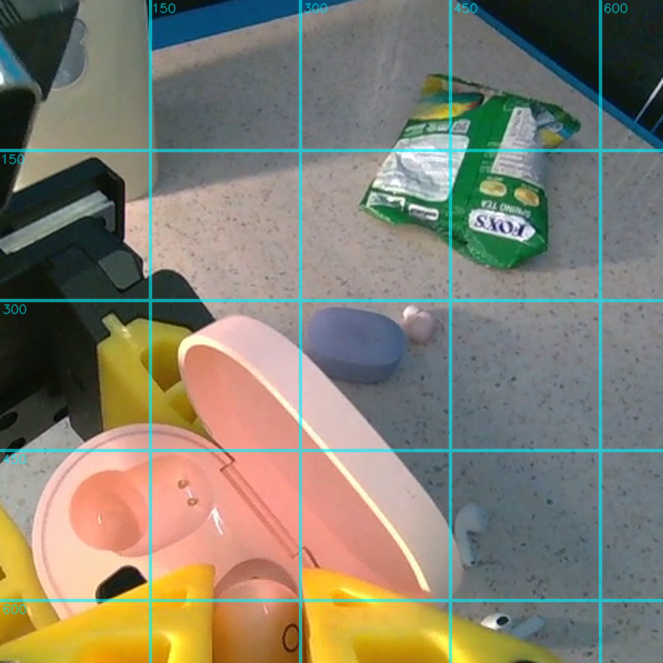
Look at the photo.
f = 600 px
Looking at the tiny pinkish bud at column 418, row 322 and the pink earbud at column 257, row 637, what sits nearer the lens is the pink earbud.
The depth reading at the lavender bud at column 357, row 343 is 35.2 cm.
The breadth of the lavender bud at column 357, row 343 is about 5.8 cm.
